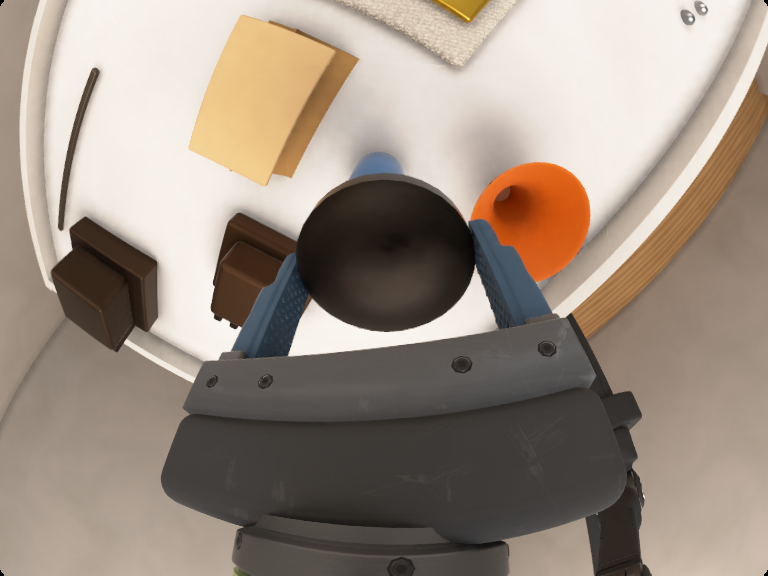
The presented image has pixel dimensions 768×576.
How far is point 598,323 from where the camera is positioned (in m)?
1.440

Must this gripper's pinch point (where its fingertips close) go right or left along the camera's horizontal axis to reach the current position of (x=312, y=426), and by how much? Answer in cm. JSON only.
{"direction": "left", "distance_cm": 1.7}

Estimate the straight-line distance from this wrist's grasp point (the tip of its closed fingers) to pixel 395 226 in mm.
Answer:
35

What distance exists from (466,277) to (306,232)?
7.9 centimetres

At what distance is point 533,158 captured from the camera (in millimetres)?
250

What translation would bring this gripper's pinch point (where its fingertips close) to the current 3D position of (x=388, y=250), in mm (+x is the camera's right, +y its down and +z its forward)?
(1, 4, -28)

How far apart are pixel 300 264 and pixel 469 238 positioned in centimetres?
8.2

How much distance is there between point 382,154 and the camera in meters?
0.250

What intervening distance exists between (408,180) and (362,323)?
0.263 ft

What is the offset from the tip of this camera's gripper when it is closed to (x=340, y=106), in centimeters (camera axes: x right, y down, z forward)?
(-4.2, -15.0, 7.7)

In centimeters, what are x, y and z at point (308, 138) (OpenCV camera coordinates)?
(-7.4, -14.6, 24.7)

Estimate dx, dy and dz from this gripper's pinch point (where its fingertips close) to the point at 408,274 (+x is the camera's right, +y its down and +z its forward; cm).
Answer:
(1.0, 1.4, -2.1)

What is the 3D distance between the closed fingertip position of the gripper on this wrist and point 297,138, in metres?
0.173

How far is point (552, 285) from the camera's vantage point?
339 mm

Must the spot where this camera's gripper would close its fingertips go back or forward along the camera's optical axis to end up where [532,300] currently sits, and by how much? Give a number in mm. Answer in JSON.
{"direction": "back", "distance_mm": 66}

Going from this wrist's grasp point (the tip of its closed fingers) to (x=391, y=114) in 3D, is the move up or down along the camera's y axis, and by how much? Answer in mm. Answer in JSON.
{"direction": "up", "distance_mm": 142}

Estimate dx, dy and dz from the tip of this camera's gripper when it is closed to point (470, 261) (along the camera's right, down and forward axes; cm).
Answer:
(4.0, 0.7, -2.1)

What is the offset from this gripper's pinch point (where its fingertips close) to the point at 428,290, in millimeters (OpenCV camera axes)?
(21, 21, -14)

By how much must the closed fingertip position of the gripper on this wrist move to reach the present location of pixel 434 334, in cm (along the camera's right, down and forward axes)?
(7.4, 8.9, 26.3)

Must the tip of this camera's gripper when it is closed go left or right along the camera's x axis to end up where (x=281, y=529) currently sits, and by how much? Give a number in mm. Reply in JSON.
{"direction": "left", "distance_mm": 19}
